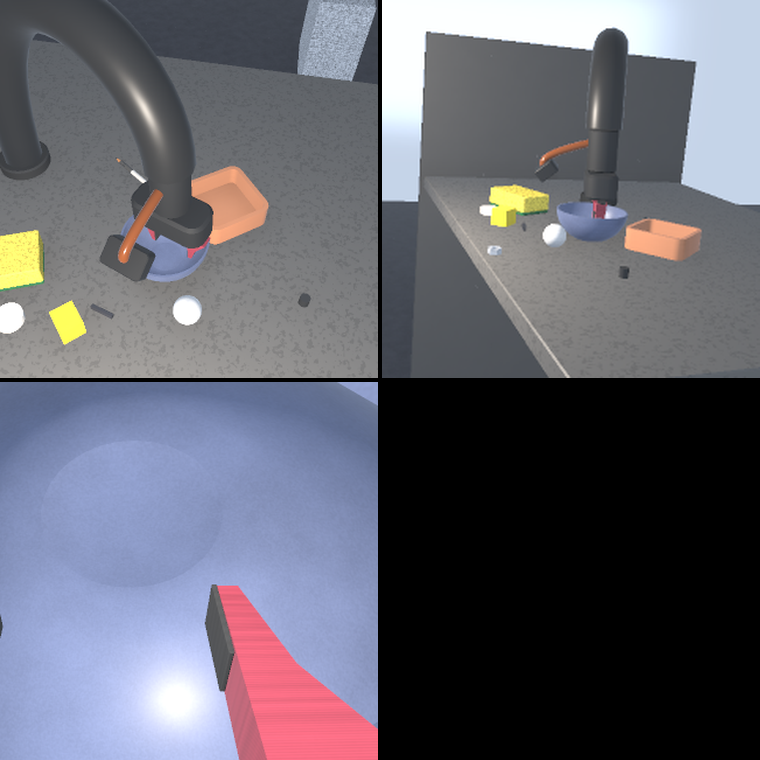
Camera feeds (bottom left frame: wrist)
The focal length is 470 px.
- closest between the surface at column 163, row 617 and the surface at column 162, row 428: the surface at column 162, row 428
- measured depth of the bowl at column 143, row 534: 13.7 cm
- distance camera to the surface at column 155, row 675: 15.7 cm
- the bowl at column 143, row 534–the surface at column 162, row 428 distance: 3.4 cm
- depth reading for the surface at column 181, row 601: 15.6 cm
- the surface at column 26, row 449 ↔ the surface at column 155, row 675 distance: 8.4 cm
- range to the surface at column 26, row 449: 11.2 cm
